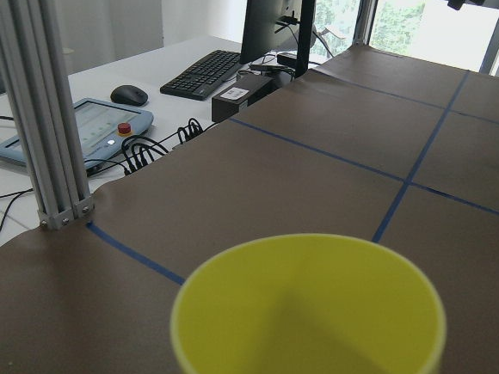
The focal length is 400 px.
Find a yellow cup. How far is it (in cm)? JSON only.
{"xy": [293, 304], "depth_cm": 15.6}
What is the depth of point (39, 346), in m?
0.407
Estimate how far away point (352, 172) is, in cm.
73.7
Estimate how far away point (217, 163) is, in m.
0.725
